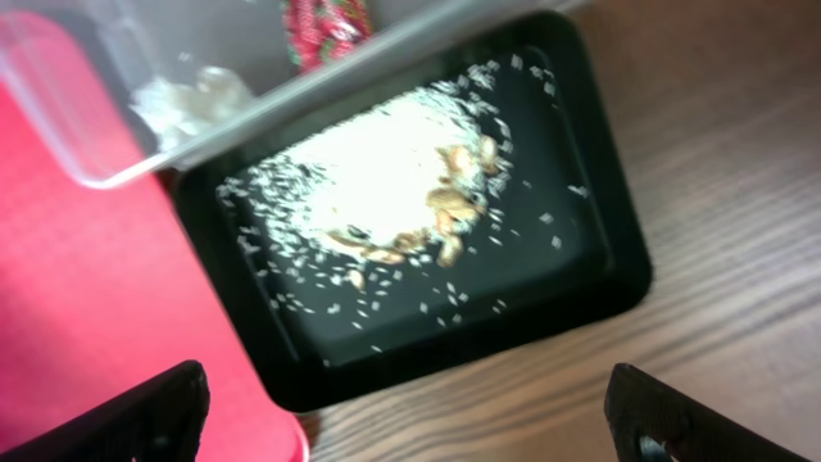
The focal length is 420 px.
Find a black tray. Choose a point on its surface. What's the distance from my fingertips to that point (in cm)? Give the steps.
Where the fingertips would meet: at (405, 382), depth ≈ 9.5 cm
Black tray: at (566, 286), depth ≈ 29.4 cm
Forward = object depth - fingertip depth = 29.4 - 9.5 = 19.9 cm
Right of the fingertips ≈ 11.3 cm
Down from the fingertips ≈ 0.5 cm
Total distance = √(forward² + right² + down²) = √(19.9² + 11.3² + 0.5²) = 22.9 cm
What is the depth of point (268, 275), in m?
0.315
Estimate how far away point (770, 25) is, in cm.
24.8
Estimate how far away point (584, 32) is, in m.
0.260
